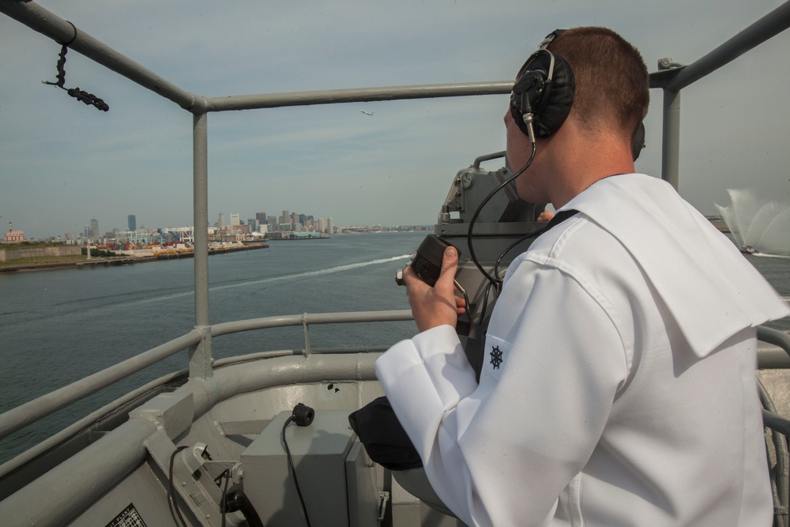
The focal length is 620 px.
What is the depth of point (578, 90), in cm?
83.9
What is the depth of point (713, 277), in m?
0.710
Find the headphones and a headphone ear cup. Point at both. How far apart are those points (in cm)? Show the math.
Headphones: pixel (550, 94), depth ≈ 83.9 cm
Headphone ear cup: pixel (555, 99), depth ≈ 83.6 cm
Difference across the image ≈ 1.1 cm
Depth difference = 83.9 - 83.6 = 0.3 cm
Straight-line distance = √(difference across the image² + depth difference²) = √(1.1² + 0.3²) = 1.1 cm
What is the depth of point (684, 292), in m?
0.686
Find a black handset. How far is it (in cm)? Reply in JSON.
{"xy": [430, 258], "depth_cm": 101.5}
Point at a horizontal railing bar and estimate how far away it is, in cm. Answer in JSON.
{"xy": [355, 95], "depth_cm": 194.6}
